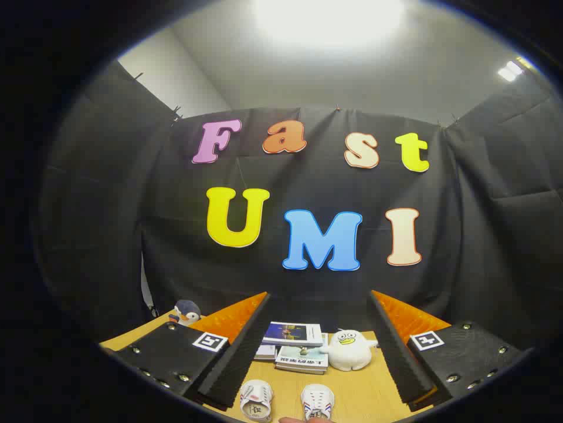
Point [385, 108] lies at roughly 170.0 centimetres from the camera.
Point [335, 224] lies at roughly 84.9 centimetres from the camera.
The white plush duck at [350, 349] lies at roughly 41.7 centimetres from the camera.
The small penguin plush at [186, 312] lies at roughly 54.7 centimetres from the camera.
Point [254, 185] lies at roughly 97.9 centimetres from the camera.
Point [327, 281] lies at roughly 81.8 centimetres from the camera.
